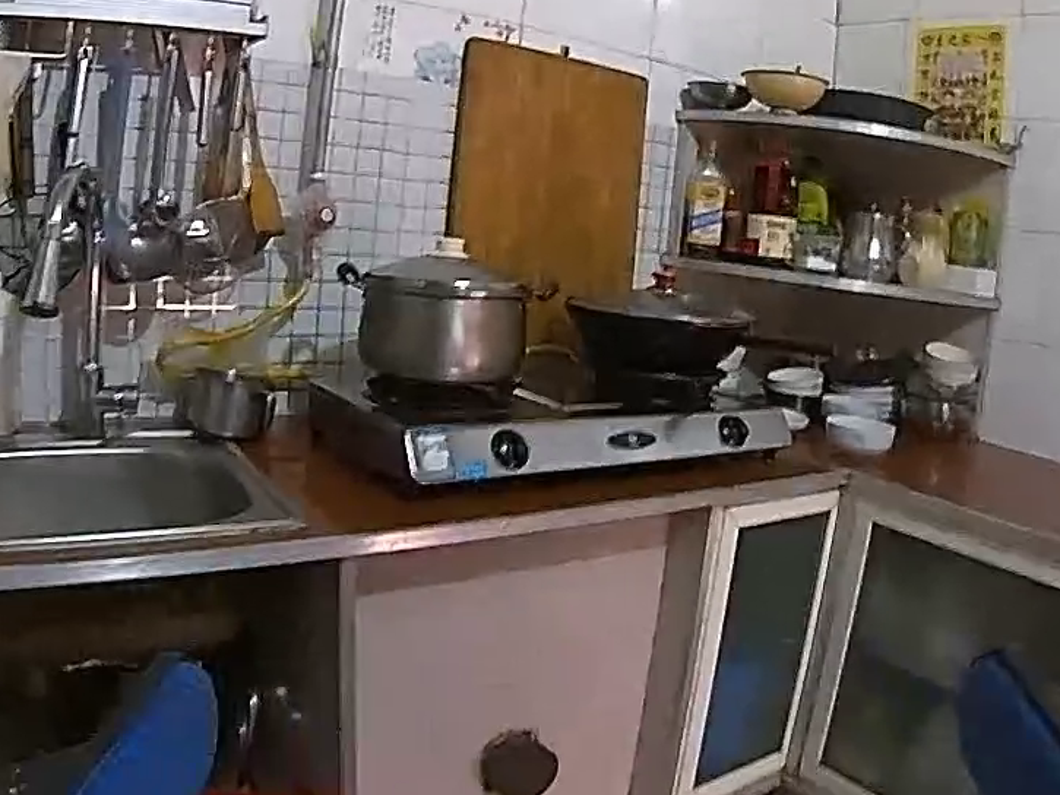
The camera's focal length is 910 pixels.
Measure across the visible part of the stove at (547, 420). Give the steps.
Physical span ≈ 75.5 cm
Opposite edges: (313, 424), (783, 416)
Span in the image = √((783 - 313)² + (424 - 416)²) = 470 px
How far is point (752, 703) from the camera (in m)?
1.535
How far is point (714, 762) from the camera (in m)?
1.512
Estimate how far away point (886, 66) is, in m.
2.059
